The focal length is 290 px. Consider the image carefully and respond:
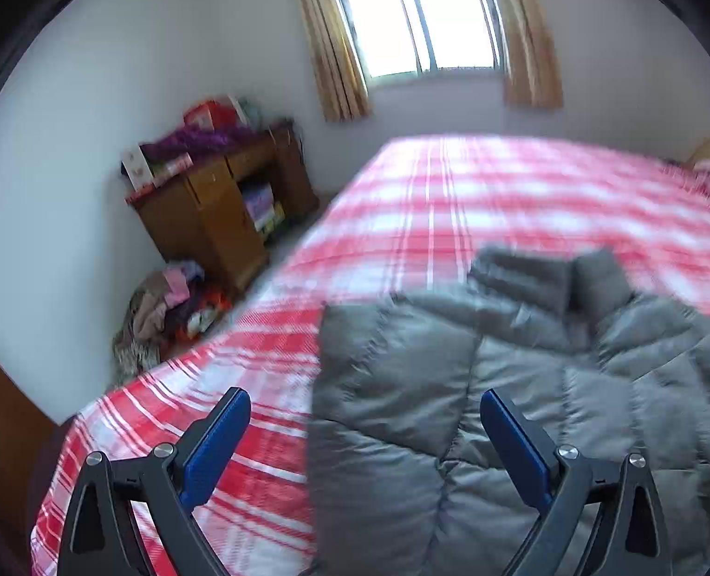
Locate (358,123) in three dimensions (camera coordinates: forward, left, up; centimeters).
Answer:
(181.1, -1.7, 118.4)

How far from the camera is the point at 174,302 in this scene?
1264 millimetres

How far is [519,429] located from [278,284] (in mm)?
411

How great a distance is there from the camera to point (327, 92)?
1.631 m

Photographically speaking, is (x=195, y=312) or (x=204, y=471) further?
(x=195, y=312)

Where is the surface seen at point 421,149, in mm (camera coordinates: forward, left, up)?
(941, -239, 511)

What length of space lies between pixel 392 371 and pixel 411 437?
60 mm

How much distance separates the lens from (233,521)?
0.549ft

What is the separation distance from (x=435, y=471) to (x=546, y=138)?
6.957 feet

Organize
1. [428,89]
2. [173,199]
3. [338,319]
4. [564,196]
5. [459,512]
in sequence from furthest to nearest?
[428,89] > [173,199] > [564,196] > [338,319] > [459,512]

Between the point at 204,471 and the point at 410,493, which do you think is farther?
the point at 410,493

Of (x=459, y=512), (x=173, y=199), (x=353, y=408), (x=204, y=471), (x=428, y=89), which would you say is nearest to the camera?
(x=204, y=471)

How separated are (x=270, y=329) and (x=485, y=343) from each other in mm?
258

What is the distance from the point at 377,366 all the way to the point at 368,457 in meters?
0.081

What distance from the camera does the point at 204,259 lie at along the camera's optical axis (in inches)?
55.68

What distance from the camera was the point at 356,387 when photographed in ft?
0.662

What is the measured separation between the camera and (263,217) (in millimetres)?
1767

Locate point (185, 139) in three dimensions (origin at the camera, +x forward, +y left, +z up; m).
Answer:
(1.188, 0.907, 0.812)

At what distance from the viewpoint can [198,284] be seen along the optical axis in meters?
1.411

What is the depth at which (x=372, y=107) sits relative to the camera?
170.6cm

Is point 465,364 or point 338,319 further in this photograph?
point 338,319

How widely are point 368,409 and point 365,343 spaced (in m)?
0.068

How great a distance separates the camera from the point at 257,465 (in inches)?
8.24
